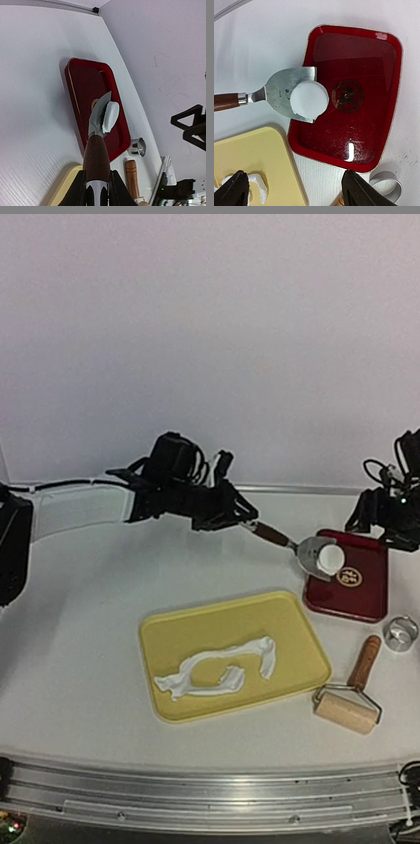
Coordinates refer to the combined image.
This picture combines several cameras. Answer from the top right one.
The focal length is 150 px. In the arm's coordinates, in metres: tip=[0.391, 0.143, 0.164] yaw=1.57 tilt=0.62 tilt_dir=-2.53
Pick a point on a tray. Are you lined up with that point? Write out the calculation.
Tray: at (364, 137)
Spot straight below the gripper: (335, 135)
Offset right in the image ≈ 0.052 m
Offset up in the image ≈ -0.004 m
Image right, in the arm's axes = (cos(yaw), sin(yaw)) = (cos(1.57), sin(1.57)) = (0.001, 1.000)
Image up, in the arm's axes = (-sin(yaw), cos(yaw)) = (-1.000, 0.001)
Move = offset right × image right + offset up × image up = 0.052 × (0.001, 1.000) + (-0.004) × (-1.000, 0.001) = (0.004, 0.052) m
New position = tip + move = (0.391, 0.143) + (0.004, 0.052) = (0.395, 0.195) m
Distance to move = √(0.004² + 0.052²) = 0.052 m
Lined up (within 0.02 m)? 0.052 ≥ 0.02, so no
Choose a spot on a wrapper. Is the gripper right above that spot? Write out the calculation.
Wrapper: at (310, 99)
Spot straight below the gripper: (335, 135)
Offset right in the image ≈ -0.023 m
Offset up in the image ≈ 0.059 m
Image right, in the arm's axes = (cos(yaw), sin(yaw)) = (cos(1.57), sin(1.57)) = (0.001, 1.000)
Image up, in the arm's axes = (-sin(yaw), cos(yaw)) = (-1.000, 0.001)
Move = offset right × image right + offset up × image up = -0.023 × (0.001, 1.000) + 0.059 × (-1.000, 0.001) = (-0.059, -0.023) m
New position = tip + move = (0.391, 0.143) + (-0.059, -0.023) = (0.332, 0.120) m
Distance to move = √((-0.059)² + (-0.023)²) = 0.063 m
Lined up (within 0.02 m)? 0.063 ≥ 0.02, so no
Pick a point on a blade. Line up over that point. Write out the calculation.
Blade: at (278, 88)
Spot straight below the gripper: (335, 135)
Offset right in the image ≈ -0.068 m
Offset up in the image ≈ 0.076 m
Image right, in the arm's axes = (cos(yaw), sin(yaw)) = (cos(1.57), sin(1.57)) = (0.001, 1.000)
Image up, in the arm's axes = (-sin(yaw), cos(yaw)) = (-1.000, 0.001)
Move = offset right × image right + offset up × image up = -0.068 × (0.001, 1.000) + 0.076 × (-1.000, 0.001) = (-0.076, -0.068) m
New position = tip + move = (0.391, 0.143) + (-0.076, -0.068) = (0.315, 0.075) m
Distance to move = √((-0.076)² + (-0.068)²) = 0.102 m
Lined up before moving (within 0.02 m)? 0.102 ≥ 0.02, so no
